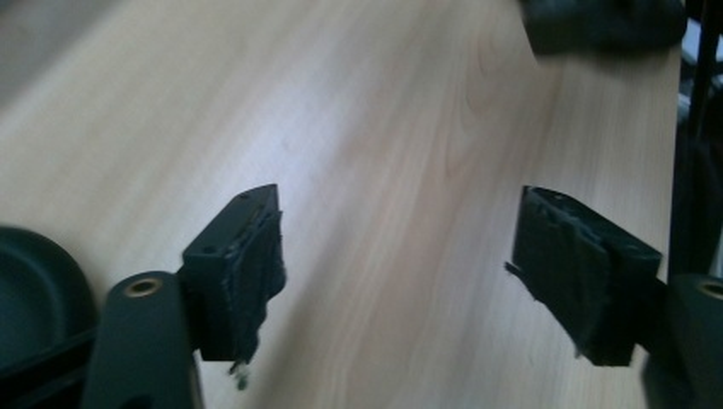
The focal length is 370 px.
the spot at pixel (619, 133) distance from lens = 22.8cm.
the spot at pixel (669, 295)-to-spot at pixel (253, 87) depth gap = 12.5cm.
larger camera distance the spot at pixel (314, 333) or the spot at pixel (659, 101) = The spot at pixel (659, 101).
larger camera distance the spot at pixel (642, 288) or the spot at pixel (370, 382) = The spot at pixel (370, 382).
